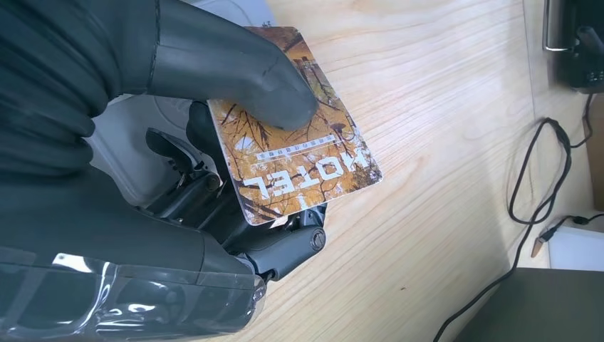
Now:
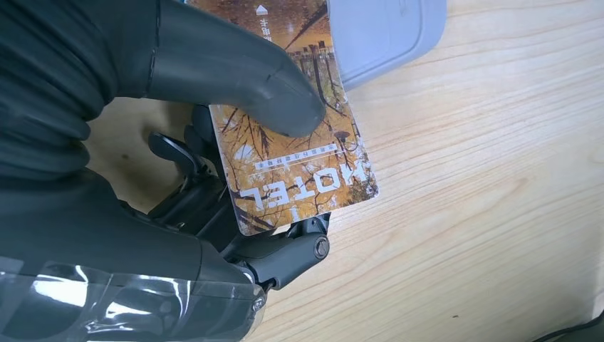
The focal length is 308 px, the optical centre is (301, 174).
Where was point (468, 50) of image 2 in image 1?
[350, 63]
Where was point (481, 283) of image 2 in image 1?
[416, 253]
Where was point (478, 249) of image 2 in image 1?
[404, 222]
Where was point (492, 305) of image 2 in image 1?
[431, 273]
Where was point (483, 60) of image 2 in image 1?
[363, 69]
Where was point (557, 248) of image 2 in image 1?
[465, 213]
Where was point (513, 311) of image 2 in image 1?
[450, 276]
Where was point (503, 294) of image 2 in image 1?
[436, 261]
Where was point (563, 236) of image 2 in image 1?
[466, 202]
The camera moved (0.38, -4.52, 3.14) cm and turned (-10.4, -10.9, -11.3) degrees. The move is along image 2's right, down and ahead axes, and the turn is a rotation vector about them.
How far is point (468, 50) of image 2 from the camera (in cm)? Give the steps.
Match in image 1: (350, 63)
Lens distortion: small
With the camera's turn undone = (350, 63) rotated by (10.4, 10.9, 11.3) degrees = (451, 6)
Disparity in y = 6 - 50 = -44 px
Pixels from centre = 6 - 174 = -168 px
Depth = (focal length · move down - pixels from centre · move ahead) / disparity = (308 · (-4.52) - (-168) · 3.14) / (-44) = (-1392.16 - (-527.52)) / (-44) = -864.64 / (-44) = 19.7 cm
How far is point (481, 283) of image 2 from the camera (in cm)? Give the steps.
Match in image 1: (416, 253)
Lens distortion: small
With the camera's turn undone = (416, 253) rotated by (10.4, 10.9, 11.3) degrees = (469, 228)
Disparity in y = 228 - 283 = -55 px
Pixels from centre = 228 - 174 = 54 px
Depth = (focal length · move down - pixels from centre · move ahead) / disparity = (308 · (-4.52) - 54 · 3.14) / (-55) = (-1392.16 - 169.56) / (-55) = -1561.72 / (-55) = 28.4 cm
